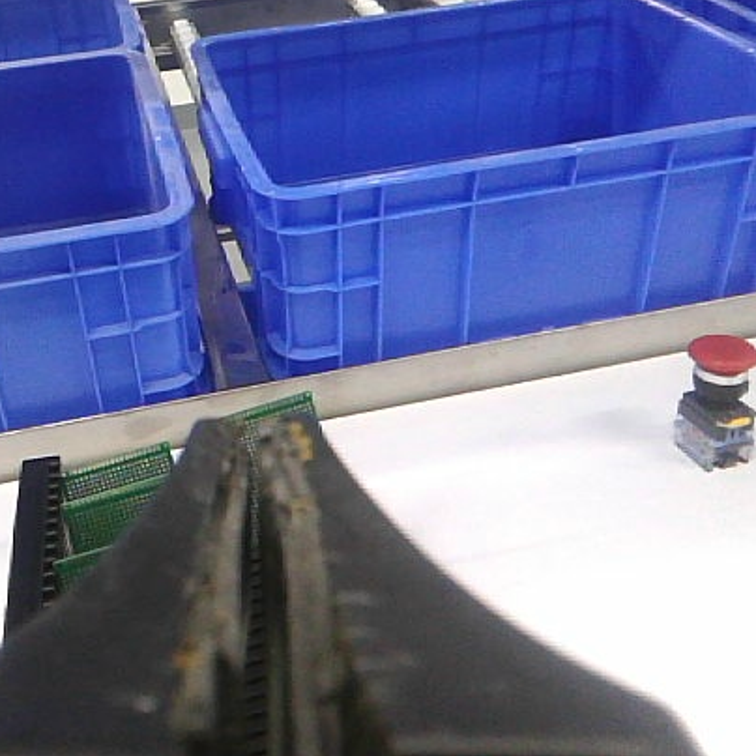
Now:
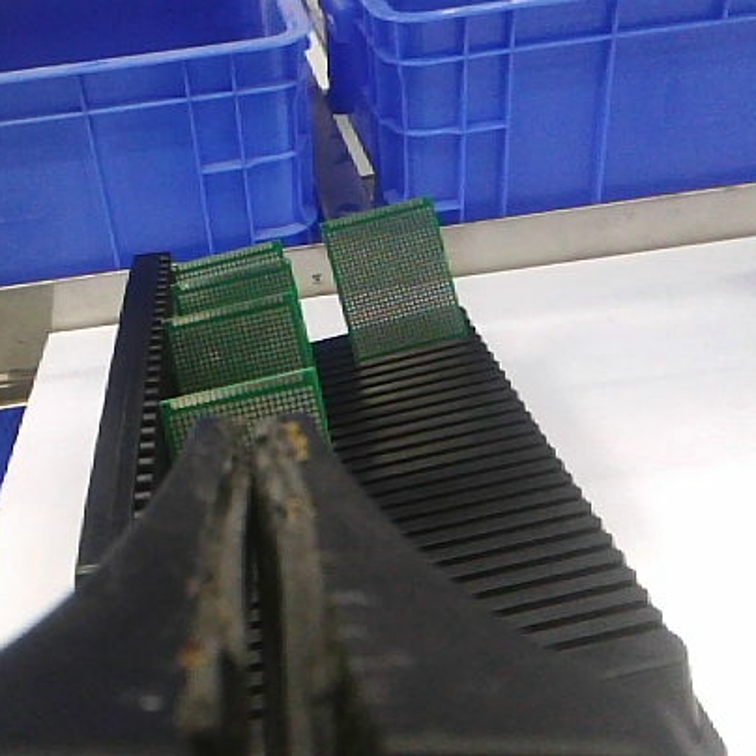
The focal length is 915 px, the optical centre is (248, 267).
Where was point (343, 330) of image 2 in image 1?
hidden
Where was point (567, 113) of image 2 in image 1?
[435, 267]
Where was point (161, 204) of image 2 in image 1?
[49, 366]
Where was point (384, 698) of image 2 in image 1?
on the gripper
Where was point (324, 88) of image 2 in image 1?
[208, 195]
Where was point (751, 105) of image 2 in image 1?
[598, 253]
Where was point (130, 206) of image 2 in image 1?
[17, 370]
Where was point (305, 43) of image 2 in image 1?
[188, 216]
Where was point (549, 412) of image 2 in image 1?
hidden
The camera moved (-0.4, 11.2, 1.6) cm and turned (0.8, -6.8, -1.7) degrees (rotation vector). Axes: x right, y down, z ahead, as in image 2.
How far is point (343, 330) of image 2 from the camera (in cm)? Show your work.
Match in image 1: hidden, so can't triangulate
Depth ≈ 57.7 cm
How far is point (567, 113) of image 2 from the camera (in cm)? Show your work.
Match in image 1: (435, 267)
Lens distortion: small
Corrected for the turn = (435, 267) rotated by (-0.8, 6.8, 1.7) degrees = (551, 287)
Shift in y = 287 - 113 = 174 px
Pixels from centre = 287 - 267 = 20 px
Depth = (focal length × move down - pixels from centre × move ahead) / shift = (915 × 11.2 - 20 × 1.6) / 174 = (10248 - 32) / 174 = 10216 / 174 = 58.7 cm
